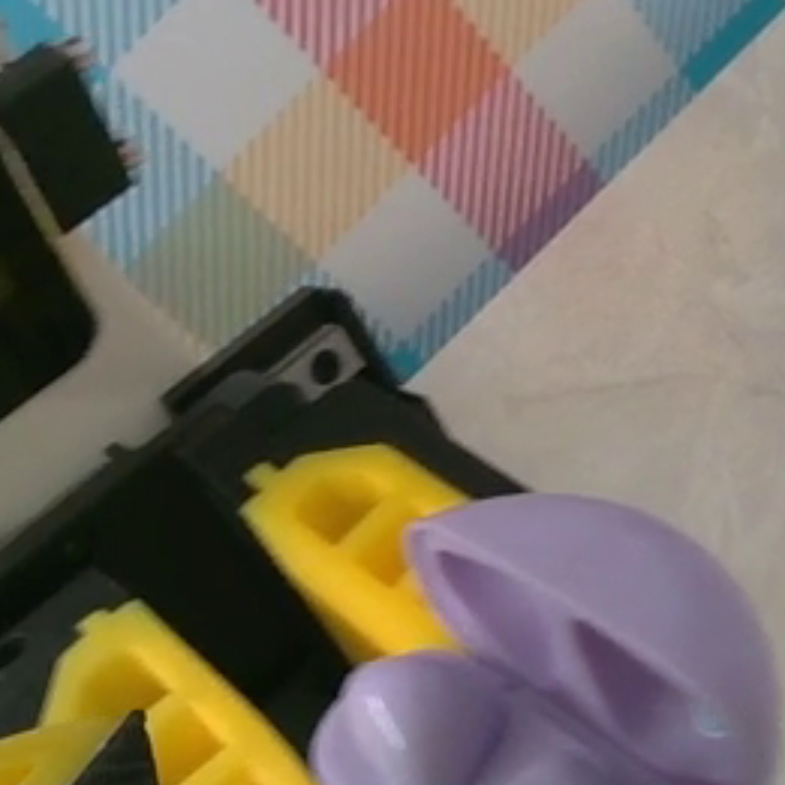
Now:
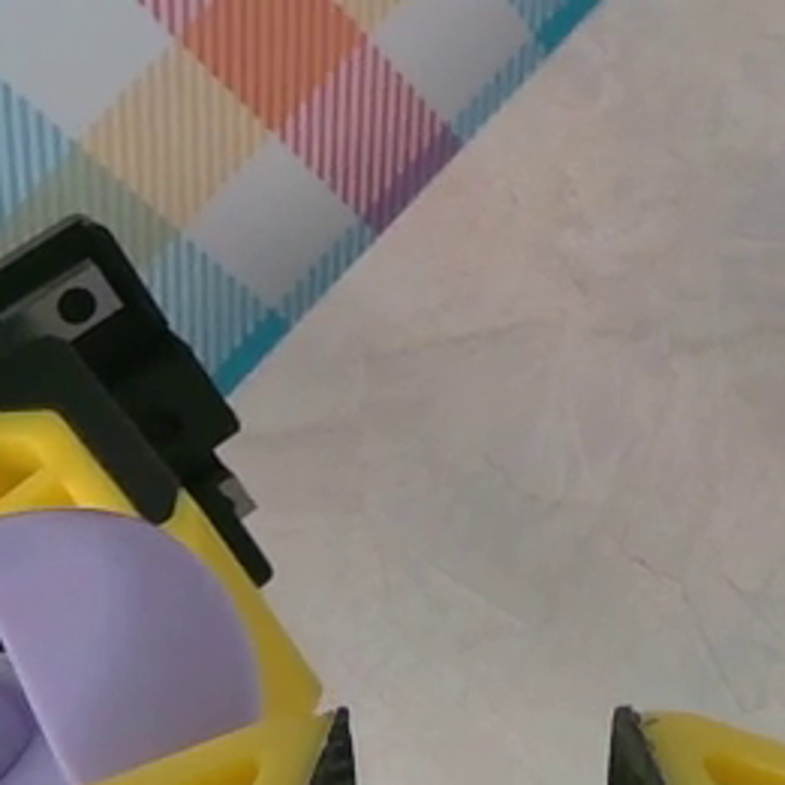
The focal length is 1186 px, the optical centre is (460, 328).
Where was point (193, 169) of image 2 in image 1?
[332, 201]
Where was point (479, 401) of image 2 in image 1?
[625, 455]
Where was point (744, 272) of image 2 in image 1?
out of view
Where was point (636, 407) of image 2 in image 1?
out of view
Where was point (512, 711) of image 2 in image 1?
out of view
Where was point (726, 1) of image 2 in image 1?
out of view
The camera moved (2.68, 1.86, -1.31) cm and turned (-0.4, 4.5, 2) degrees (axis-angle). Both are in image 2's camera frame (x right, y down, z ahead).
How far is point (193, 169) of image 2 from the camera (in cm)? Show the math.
In image 1: (332, 201)
Lens distortion: small
With the camera's turn undone = (332, 201) rotated by (0.4, -4.5, -2) degrees = (232, 197)
Disparity in x = 232 − 193 = 39 px
Pixels from centre = 232 − 460 = -228 px
Depth = (focal length × move right − pixels from centre × move ahead) ÷ disparity = (1186 × 2.68 − (-228) × (-1.31)) ÷ 39 = (3178.48 − 298.68) ÷ 39 = 2879.8 ÷ 39 = 73.8 cm
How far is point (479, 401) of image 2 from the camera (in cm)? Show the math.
In image 1: (625, 455)
Lens distortion: small
With the camera's turn undone = (625, 455) rotated by (0.4, -4.5, -2) degrees = (535, 441)
Disparity in x = 535 − 479 = 56 px
Pixels from centre = 535 − 460 = 75 px
Depth = (focal length × move right − pixels from centre × move ahead) ÷ disparity = (1186 × 2.68 − 75 × (-1.31)) ÷ 56 = (3178.48 − (-98.25)) ÷ 56 = 3276.73 ÷ 56 = 58.5 cm
